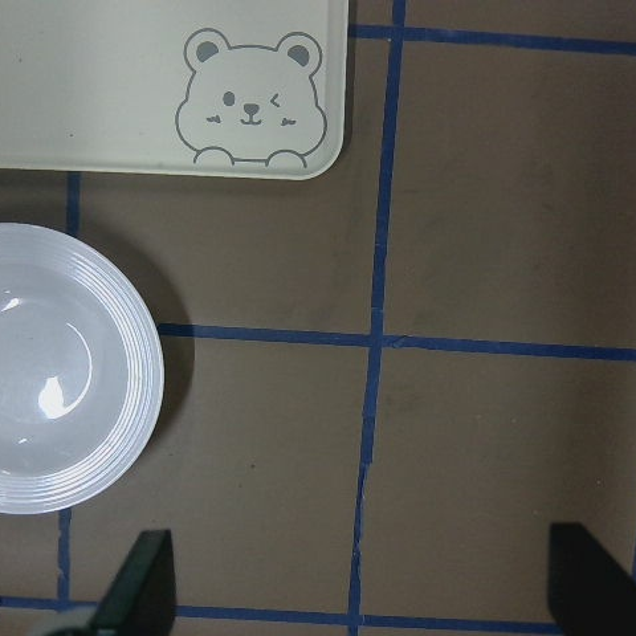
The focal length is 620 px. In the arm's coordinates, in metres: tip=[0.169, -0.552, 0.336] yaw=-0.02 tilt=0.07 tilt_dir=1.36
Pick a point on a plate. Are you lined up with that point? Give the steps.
Plate: pixel (24, 365)
Spot straight below the gripper: (322, 372)
Error right in the picture ≈ -0.236 m
Error up in the picture ≈ 0.013 m
Picture right, in the arm's axes = (cos(yaw), sin(yaw)) = (cos(-0.02), sin(-0.02)) = (1.000, -0.020)
Picture up, in the arm's axes = (-sin(yaw), cos(yaw)) = (0.020, 1.000)
Move = error right × picture right + error up × picture up = -0.236 × (1.000, -0.020) + 0.013 × (0.020, 1.000) = (-0.236, 0.018) m
Target = tip + move = (0.169, -0.552) + (-0.236, 0.018) = (-0.067, -0.534) m
Length of the move = √((-0.236)² + 0.018²) = 0.237 m
Lined up (within 0.02 m)? 0.237 ≥ 0.02, so no
